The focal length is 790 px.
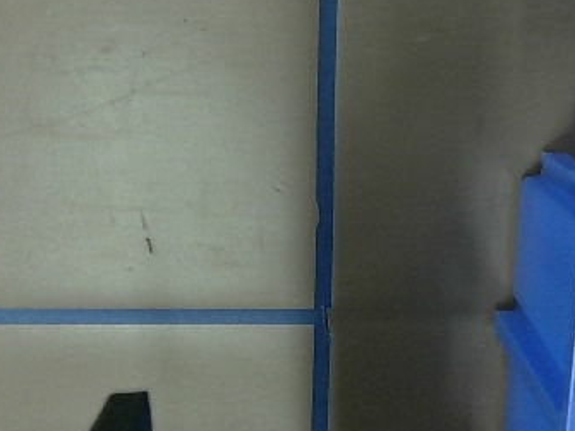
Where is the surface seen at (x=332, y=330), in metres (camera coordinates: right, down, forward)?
(0.027, 0.069, 0.485)

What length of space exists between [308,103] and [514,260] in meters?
0.153

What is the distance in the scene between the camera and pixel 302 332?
486 mm

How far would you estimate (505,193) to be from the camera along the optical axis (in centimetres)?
45.7

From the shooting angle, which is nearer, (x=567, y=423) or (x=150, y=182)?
(x=567, y=423)

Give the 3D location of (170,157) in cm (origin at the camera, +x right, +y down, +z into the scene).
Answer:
(-6.7, -3.4, 45.5)

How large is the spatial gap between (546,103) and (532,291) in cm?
10.6

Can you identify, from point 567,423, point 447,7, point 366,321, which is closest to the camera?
point 567,423

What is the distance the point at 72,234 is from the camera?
1.544 feet

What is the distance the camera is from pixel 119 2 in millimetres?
431

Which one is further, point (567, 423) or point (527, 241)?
point (527, 241)

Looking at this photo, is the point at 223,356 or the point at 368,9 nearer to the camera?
the point at 368,9

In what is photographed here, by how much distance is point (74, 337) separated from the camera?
490 millimetres

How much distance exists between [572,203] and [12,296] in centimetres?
32.3

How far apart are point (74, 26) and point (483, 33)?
8.88 inches

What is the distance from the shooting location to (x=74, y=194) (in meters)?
0.464

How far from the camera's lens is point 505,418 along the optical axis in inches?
19.66

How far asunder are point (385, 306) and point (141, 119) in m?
0.181

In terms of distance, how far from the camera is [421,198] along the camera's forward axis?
45.9cm

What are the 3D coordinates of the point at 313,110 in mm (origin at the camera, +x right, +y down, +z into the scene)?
(15, -59, 446)

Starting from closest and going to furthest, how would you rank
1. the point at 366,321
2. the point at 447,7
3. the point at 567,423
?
the point at 567,423, the point at 447,7, the point at 366,321

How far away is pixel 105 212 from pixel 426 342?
20.7cm

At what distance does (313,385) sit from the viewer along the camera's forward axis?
496 mm
